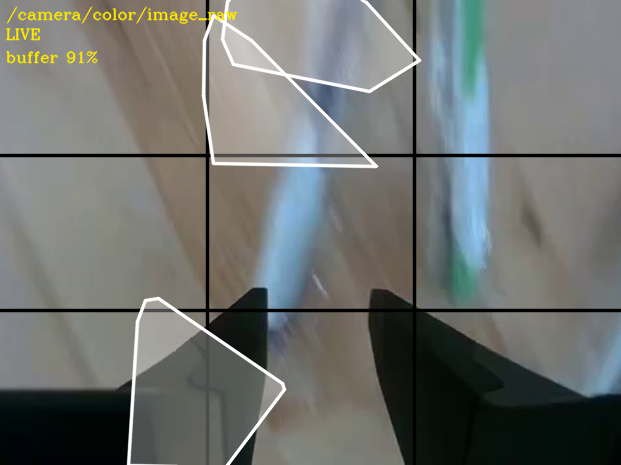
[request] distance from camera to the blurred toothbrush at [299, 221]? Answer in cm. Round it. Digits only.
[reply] 13
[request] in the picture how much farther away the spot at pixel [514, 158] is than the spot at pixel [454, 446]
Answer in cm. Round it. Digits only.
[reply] 7
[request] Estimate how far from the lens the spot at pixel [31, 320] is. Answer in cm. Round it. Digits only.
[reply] 12
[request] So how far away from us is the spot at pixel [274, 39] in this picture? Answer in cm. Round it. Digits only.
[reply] 12
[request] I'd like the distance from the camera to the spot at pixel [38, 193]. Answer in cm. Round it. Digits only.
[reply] 12
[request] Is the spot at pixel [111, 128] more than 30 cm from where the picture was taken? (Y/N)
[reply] N
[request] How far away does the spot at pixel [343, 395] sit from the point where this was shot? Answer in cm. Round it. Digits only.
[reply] 13
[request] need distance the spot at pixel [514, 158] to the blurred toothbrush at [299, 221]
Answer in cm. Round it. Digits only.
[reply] 7
